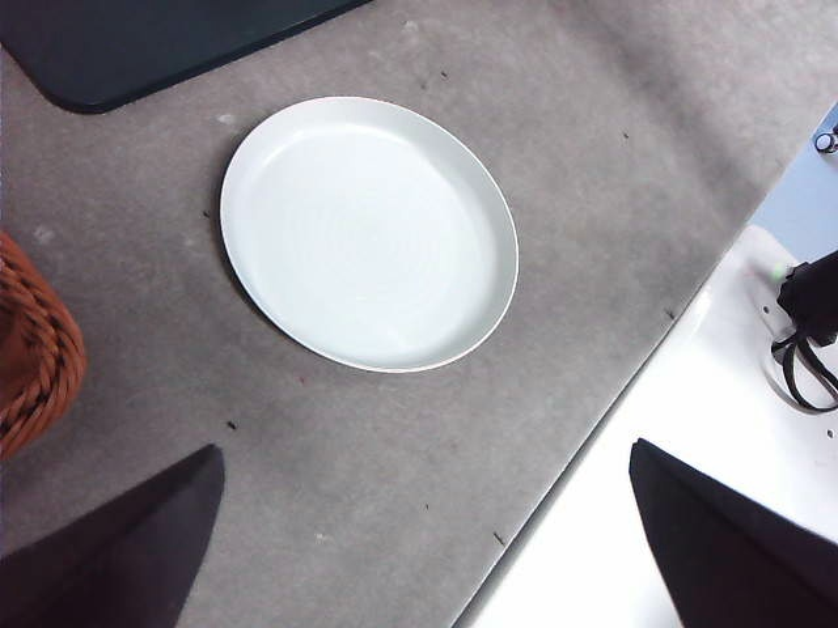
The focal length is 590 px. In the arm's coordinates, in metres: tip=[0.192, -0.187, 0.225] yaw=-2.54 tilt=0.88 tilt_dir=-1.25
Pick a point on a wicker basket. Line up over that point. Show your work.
Wicker basket: at (42, 347)
Going straight down, the gripper lands at: (303, 555)
Offset right in the picture ≈ -0.115 m
Offset up in the picture ≈ 0.066 m
Picture right, in the arm's axes = (cos(yaw), sin(yaw)) = (cos(-2.54), sin(-2.54)) = (-0.824, -0.566)
Picture up, in the arm's axes = (-sin(yaw), cos(yaw)) = (0.566, -0.824)
Move = offset right × picture right + offset up × picture up = -0.115 × (-0.824, -0.566) + 0.066 × (0.566, -0.824) = (0.132, 0.011) m
New position = tip + move = (0.192, -0.187) + (0.132, 0.011) = (0.324, -0.176) m
Length of the move = √(0.132² + 0.011²) = 0.132 m
Lined up to begin with (within 0.02 m)? 0.132 ≥ 0.02, so no
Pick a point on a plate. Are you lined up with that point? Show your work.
Plate: at (368, 228)
Going straight down, the gripper lands at: (303, 555)
Offset right in the picture ≈ 0.021 m
Offset up in the picture ≈ 0.191 m
Picture right, in the arm's axes = (cos(yaw), sin(yaw)) = (cos(-2.54), sin(-2.54)) = (-0.824, -0.566)
Picture up, in the arm's axes = (-sin(yaw), cos(yaw)) = (0.566, -0.824)
Move = offset right × picture right + offset up × picture up = 0.021 × (-0.824, -0.566) + 0.191 × (0.566, -0.824) = (0.091, -0.169) m
New position = tip + move = (0.192, -0.187) + (0.091, -0.169) = (0.283, -0.356) m
Length of the move = √(0.091² + (-0.169)²) = 0.192 m
Lined up (within 0.02 m)? 0.192 ≥ 0.02, so no
